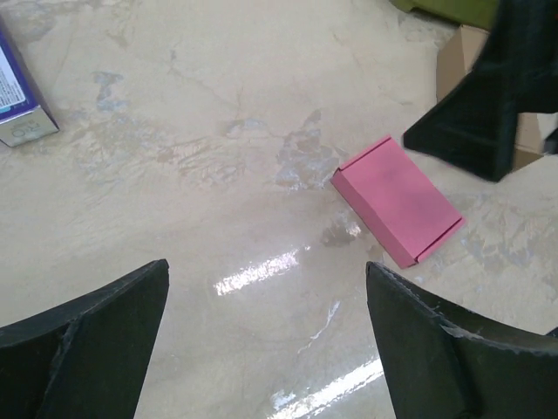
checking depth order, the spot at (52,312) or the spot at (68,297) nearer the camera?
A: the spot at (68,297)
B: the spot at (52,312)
B
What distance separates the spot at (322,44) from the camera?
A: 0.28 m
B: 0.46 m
B
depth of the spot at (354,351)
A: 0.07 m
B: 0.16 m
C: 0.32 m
C
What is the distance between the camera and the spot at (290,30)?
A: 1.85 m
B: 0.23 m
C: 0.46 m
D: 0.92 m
C
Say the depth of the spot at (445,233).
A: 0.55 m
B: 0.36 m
B
